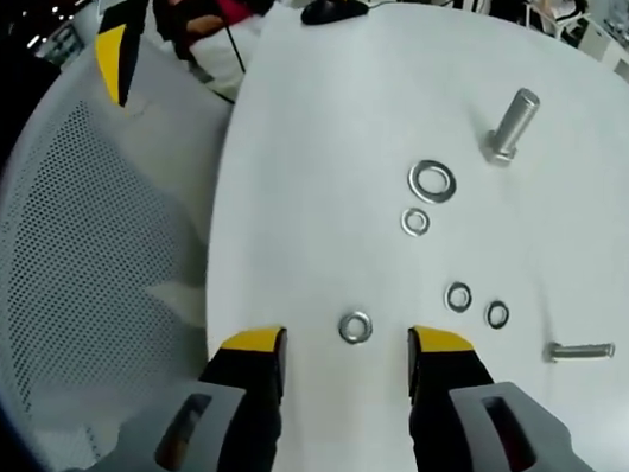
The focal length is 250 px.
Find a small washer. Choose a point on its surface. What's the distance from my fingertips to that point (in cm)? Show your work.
Where the fingertips would meet: pixel (342, 335), depth: about 12.5 cm
Small washer: pixel (356, 327), depth: about 13.1 cm
Forward = object depth - fingertip depth = 13.1 - 12.5 = 0.6 cm
Right of the fingertips: about 0.8 cm
Down from the fingertips: about -0.2 cm
Total distance = sqrt(forward^2 + right^2 + down^2) = sqrt(0.6^2 + 0.8^2 + (-0.2)^2) = 1.0 cm
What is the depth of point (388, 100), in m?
0.202
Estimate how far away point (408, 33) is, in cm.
26.2
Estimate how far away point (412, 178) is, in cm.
16.6
